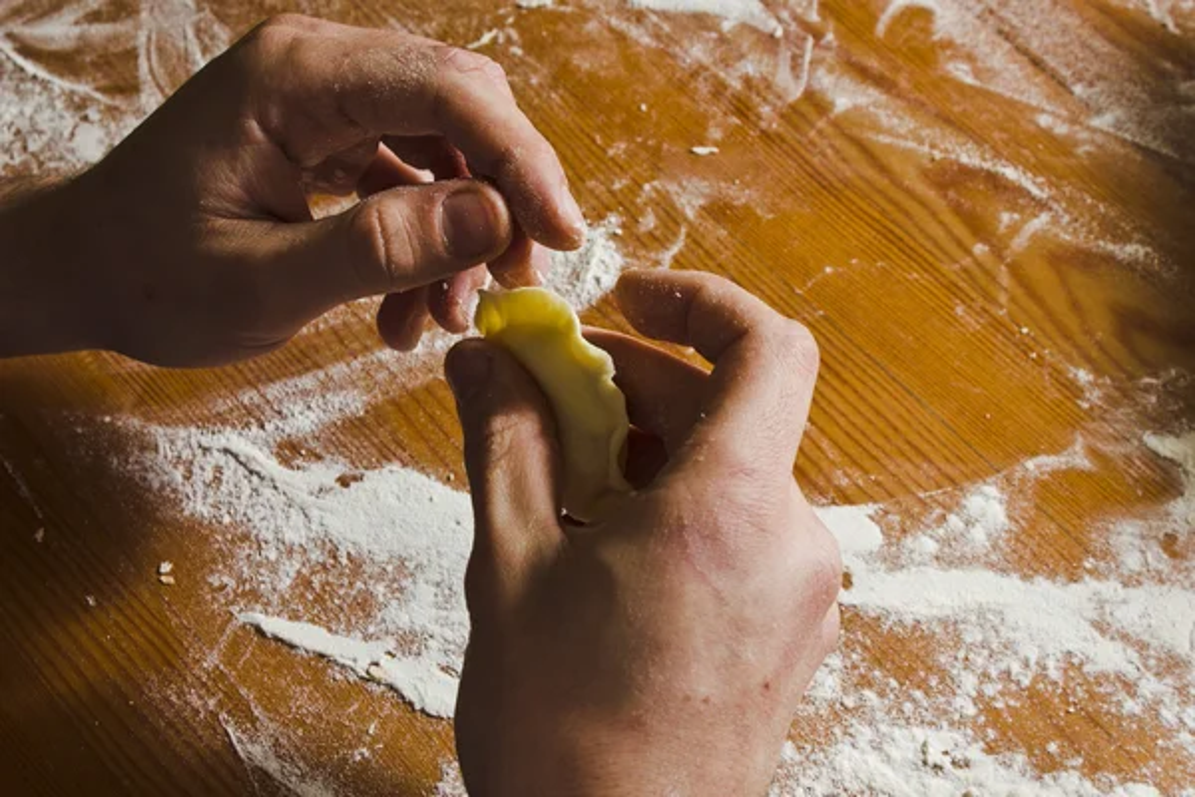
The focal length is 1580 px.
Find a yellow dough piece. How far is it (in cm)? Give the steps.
Location: (566, 389)
Endpoints: (518, 289), (614, 493)
Size in the image = sqrt((614 - 518)^2 + (493 - 289)^2) = 225 px
Physical size ≈ 5.3 cm
Distance from the camera = focal length * physical size / size in the image = 1580 * 5.3 / 225 = 37.2 cm
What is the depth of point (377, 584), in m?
0.436
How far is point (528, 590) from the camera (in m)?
0.333
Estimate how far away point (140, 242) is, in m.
0.409
